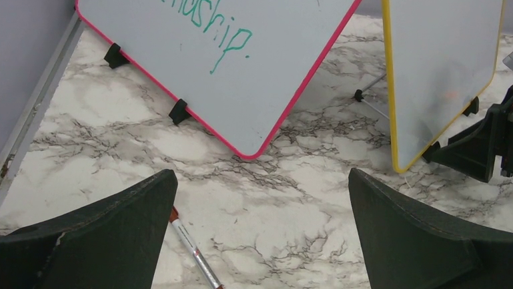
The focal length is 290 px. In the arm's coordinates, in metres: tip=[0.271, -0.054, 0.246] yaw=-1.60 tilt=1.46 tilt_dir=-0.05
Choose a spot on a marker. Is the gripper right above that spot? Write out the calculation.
Marker: at (187, 240)
Where the gripper would land: (238, 262)
Error right in the picture ≈ -0.063 m
Error up in the picture ≈ 0.020 m
Picture right, in the arm's axes = (cos(yaw), sin(yaw)) = (cos(-1.60), sin(-1.60)) = (-0.029, -1.000)
Picture up, in the arm's axes = (-sin(yaw), cos(yaw)) = (1.000, -0.029)
Move = error right × picture right + error up × picture up = -0.063 × (-0.029, -1.000) + 0.020 × (1.000, -0.029) = (0.022, 0.062) m
New position = tip + move = (0.271, -0.054) + (0.022, 0.062) = (0.293, 0.008) m
Distance to move = √(0.022² + 0.062²) = 0.066 m
Lined up (within 0.02 m)? 0.066 ≥ 0.02, so no
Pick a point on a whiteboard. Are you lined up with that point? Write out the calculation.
Whiteboard: at (228, 37)
Where the gripper would land: (238, 262)
Error right in the picture ≈ -0.035 m
Error up in the picture ≈ 0.245 m
Picture right, in the arm's axes = (cos(yaw), sin(yaw)) = (cos(-1.60), sin(-1.60)) = (-0.029, -1.000)
Picture up, in the arm's axes = (-sin(yaw), cos(yaw)) = (1.000, -0.029)
Move = error right × picture right + error up × picture up = -0.035 × (-0.029, -1.000) + 0.245 × (1.000, -0.029) = (0.246, 0.028) m
New position = tip + move = (0.271, -0.054) + (0.246, 0.028) = (0.517, -0.026) m
Distance to move = √(0.246² + 0.028²) = 0.248 m
Lined up (within 0.02 m)? 0.248 ≥ 0.02, so no
